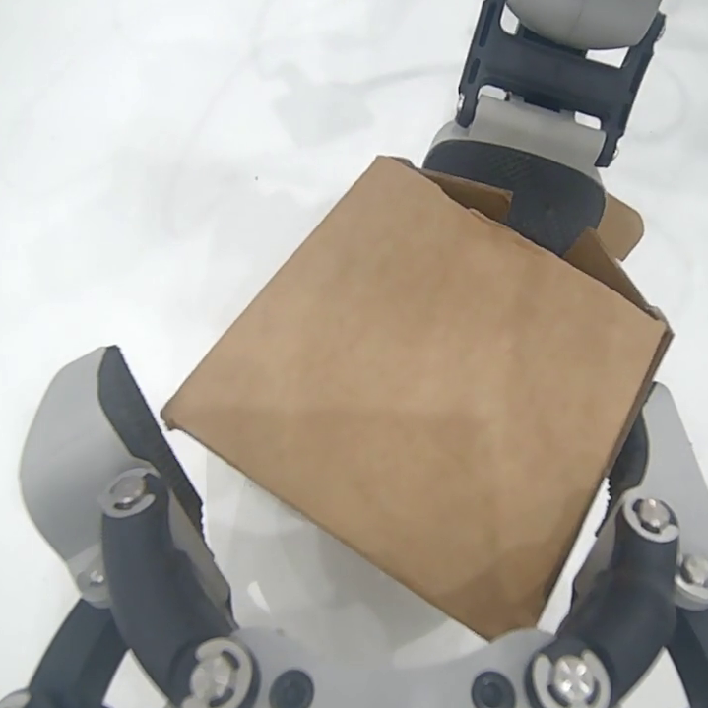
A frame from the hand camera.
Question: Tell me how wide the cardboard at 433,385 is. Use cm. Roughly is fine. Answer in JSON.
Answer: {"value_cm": 8}

